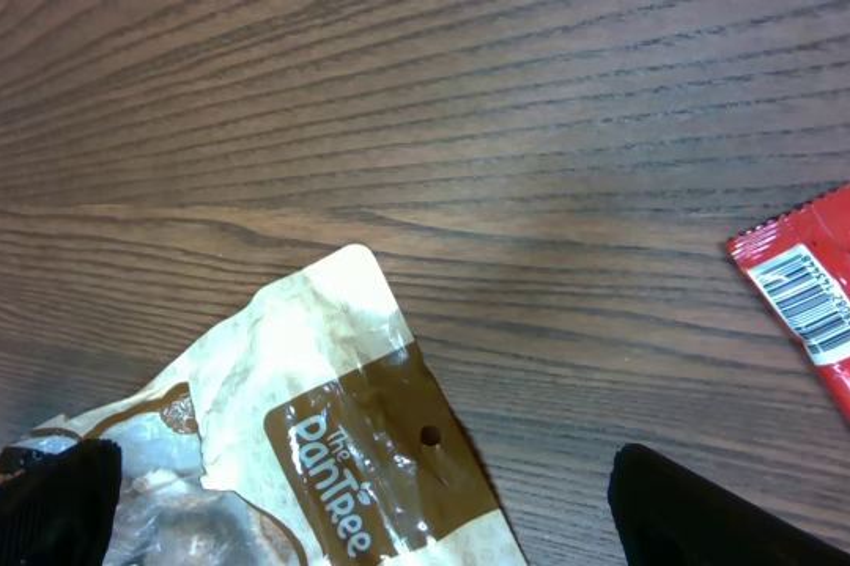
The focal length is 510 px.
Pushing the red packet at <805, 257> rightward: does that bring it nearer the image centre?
No.
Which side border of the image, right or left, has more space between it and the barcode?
Left.
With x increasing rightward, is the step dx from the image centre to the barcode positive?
Yes.
